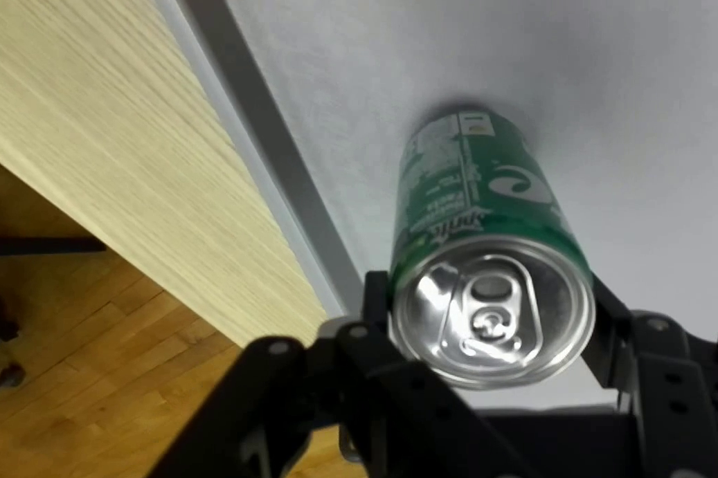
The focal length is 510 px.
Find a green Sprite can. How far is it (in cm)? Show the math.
Pixel: (492, 277)
Endpoints: (393, 251), (579, 247)
Size in pixels = sqrt((579 - 393)^2 + (251 - 247)^2) = 186 px
Actual size ≈ 5.1 cm
Depth = focal length * actual size / size in pixels = 510 * 5.1 / 186 = 14.0 cm
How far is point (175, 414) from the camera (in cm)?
159.0
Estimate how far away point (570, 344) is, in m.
0.140
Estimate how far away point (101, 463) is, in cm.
180.7
